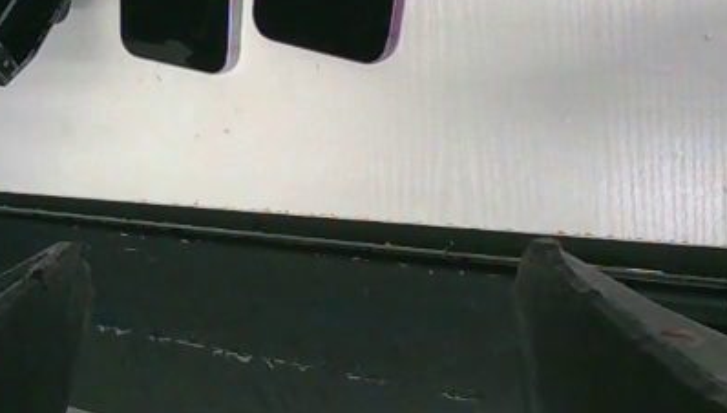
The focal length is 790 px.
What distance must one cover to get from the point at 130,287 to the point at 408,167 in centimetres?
20.0

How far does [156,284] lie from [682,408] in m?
0.39

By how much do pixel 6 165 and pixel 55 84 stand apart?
7.6cm

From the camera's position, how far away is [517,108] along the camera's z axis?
0.32 metres

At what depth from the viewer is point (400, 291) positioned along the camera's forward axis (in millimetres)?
372

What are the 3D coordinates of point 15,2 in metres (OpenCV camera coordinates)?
(-0.161, -0.094, 0.349)

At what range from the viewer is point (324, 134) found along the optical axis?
0.36 m

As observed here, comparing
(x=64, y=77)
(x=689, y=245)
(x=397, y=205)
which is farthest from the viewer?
(x=64, y=77)

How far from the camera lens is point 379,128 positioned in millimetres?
351

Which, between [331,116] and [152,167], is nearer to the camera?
[331,116]

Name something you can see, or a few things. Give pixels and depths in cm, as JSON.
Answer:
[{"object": "black rail", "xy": [415, 282], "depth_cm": 36.7}]

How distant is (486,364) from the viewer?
36.2cm

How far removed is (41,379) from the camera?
0.402 feet

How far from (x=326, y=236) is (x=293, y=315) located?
4.9 cm

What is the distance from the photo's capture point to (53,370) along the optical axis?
129 mm

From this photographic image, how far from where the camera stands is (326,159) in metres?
0.37

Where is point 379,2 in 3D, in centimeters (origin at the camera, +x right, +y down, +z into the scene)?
(0.6, -8.5, 32.5)

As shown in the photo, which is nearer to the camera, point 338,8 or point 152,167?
point 338,8
